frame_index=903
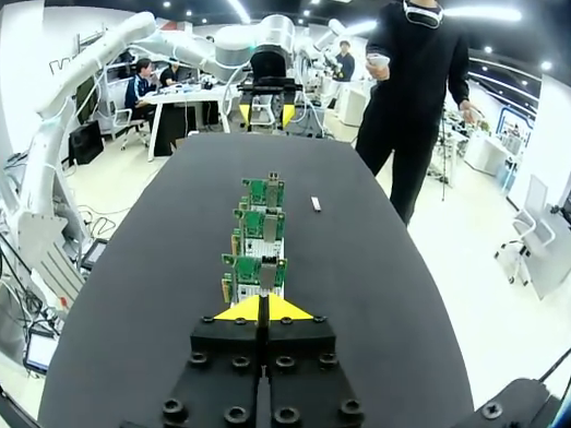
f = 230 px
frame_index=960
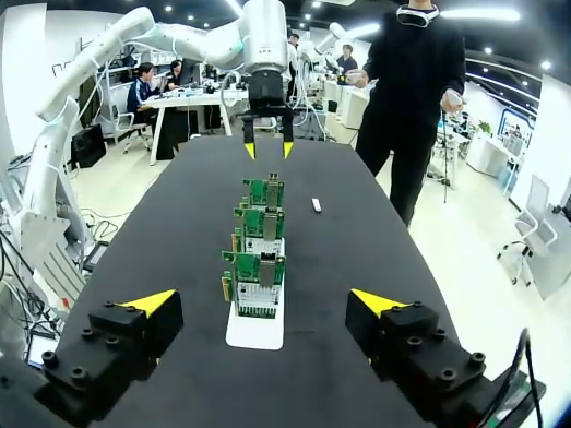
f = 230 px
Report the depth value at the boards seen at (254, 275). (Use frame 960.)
9.4 inches
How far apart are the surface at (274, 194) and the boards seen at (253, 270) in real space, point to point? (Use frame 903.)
5.7 inches
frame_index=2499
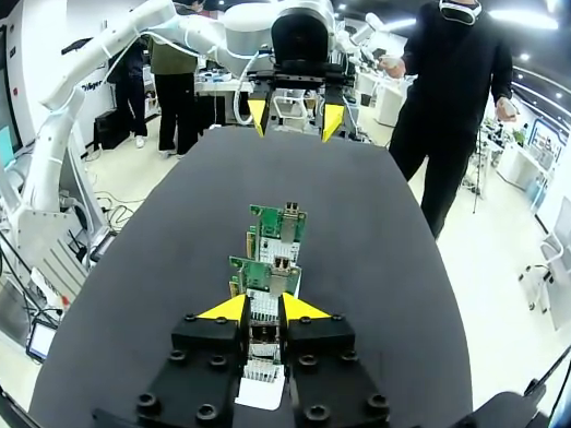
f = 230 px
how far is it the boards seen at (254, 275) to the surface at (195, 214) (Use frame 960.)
12.4 inches
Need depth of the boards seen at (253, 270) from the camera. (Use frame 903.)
9.0 inches
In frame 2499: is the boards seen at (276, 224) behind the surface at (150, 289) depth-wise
No
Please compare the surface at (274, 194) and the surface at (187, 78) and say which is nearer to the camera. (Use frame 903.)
The surface at (274, 194)
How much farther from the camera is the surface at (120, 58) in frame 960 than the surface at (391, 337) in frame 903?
89.8 inches
